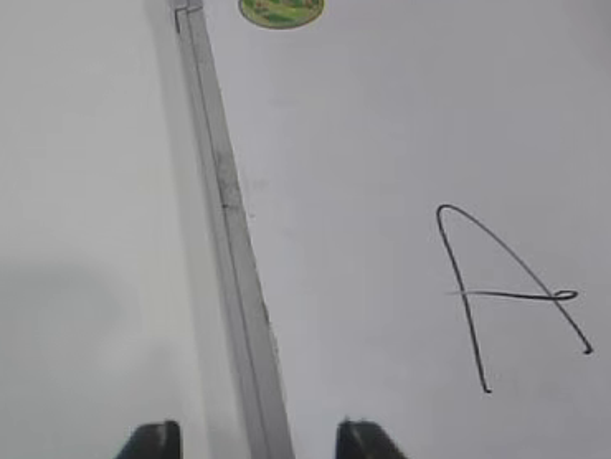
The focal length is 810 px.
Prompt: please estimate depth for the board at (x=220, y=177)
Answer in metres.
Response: I'd say 0.443 m.

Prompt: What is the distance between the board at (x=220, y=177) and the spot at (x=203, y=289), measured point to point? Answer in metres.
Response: The distance is about 0.076 m.

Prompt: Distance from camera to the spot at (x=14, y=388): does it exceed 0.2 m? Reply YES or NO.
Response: YES

